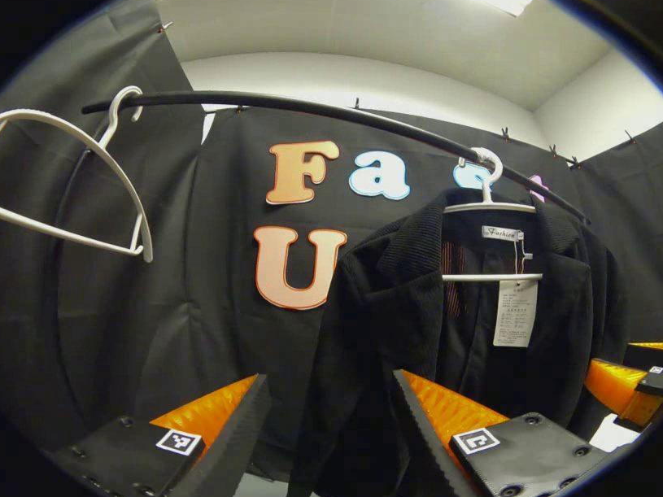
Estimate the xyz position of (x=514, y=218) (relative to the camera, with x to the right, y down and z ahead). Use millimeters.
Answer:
(228, -45, 265)

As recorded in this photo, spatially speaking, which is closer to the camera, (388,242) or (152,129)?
(388,242)

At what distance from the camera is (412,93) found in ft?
4.750

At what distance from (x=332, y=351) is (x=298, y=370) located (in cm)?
67.6

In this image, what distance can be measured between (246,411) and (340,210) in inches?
34.63

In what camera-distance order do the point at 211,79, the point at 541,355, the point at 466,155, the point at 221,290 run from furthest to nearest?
the point at 211,79 → the point at 221,290 → the point at 466,155 → the point at 541,355

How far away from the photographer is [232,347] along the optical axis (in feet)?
2.952

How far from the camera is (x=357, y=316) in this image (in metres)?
0.285

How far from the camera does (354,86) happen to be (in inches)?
54.81

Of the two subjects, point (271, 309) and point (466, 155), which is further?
point (271, 309)

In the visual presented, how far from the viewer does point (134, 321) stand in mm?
603

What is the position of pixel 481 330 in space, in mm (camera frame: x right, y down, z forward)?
(175, 107, 253)

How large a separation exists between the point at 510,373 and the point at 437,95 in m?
1.989

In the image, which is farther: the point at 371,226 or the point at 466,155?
the point at 371,226

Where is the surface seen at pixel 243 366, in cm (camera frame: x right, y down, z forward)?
(-34.2, 51.7, 87.3)

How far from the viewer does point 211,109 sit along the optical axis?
1.079 meters

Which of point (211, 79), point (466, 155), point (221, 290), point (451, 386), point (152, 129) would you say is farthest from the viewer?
point (211, 79)

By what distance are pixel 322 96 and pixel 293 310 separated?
1.292 m

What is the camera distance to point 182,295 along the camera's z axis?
0.837 meters

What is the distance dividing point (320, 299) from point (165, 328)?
1.868 ft

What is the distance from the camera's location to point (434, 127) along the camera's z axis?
1.074m

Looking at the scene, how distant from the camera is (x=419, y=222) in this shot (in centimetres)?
27.8

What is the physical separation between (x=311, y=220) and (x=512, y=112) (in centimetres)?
215.9
